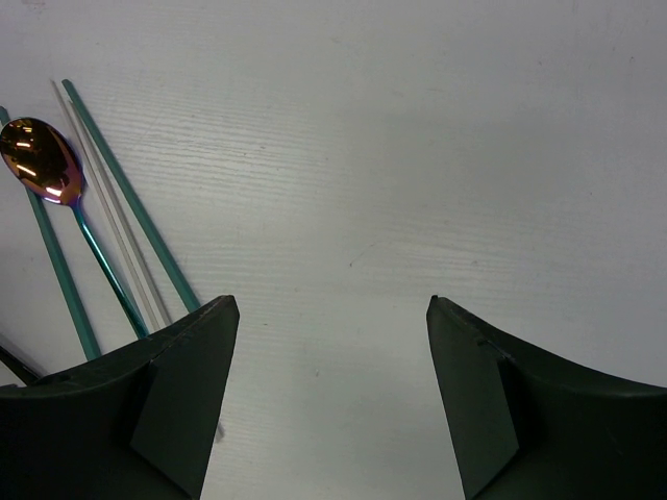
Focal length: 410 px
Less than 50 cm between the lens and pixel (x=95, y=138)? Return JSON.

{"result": true}

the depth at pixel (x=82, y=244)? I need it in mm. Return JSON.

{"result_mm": 255}

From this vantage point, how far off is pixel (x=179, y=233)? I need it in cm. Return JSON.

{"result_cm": 25.3}

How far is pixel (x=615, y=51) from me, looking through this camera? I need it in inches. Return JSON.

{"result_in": 9.8}

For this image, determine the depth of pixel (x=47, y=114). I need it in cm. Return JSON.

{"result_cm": 25.9}

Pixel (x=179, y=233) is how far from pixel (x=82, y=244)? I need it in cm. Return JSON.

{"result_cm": 6.2}

